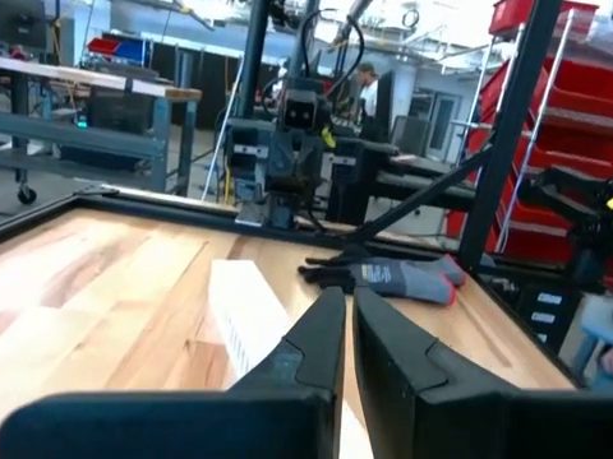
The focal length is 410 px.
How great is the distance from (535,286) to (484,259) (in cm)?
14.3

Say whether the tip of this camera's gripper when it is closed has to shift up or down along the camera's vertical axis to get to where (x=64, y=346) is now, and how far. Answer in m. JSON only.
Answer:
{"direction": "down", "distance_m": 0.087}

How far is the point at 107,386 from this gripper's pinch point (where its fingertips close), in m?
0.31

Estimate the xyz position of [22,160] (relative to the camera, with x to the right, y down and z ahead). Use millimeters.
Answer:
(-1814, -444, 2636)

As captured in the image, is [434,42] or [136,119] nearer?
[136,119]

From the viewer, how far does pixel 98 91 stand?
255.7 cm

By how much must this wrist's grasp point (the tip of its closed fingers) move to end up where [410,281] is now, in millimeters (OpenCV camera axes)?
(144, 57, 506)

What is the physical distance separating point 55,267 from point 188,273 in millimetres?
160

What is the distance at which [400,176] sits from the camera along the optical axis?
1.37m

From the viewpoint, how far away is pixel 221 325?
1.443 feet

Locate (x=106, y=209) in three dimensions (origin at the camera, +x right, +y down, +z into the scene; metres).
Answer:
(-0.364, -0.036, 0.754)

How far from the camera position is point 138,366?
1.214ft

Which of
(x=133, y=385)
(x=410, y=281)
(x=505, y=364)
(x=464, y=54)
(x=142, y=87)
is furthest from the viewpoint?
(x=464, y=54)

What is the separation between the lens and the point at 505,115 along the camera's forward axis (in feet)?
2.36

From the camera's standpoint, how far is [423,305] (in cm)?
60.1

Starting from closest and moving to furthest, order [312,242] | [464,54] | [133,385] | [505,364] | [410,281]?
[133,385] < [505,364] < [410,281] < [312,242] < [464,54]

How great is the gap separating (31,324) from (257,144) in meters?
0.35

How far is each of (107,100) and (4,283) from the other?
2.45m

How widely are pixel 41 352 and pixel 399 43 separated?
150.53 inches

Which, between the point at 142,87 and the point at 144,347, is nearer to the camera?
the point at 144,347

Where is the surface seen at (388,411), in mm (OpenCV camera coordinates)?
(14, 32, 71)

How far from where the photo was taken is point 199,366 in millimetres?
383

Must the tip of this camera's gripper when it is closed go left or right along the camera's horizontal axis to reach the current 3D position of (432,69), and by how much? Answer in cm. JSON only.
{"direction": "right", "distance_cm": 107.5}

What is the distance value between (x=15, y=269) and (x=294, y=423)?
572mm

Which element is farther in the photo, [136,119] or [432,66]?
[432,66]

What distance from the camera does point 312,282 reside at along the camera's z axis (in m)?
0.60

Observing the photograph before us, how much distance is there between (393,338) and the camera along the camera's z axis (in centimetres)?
7.5
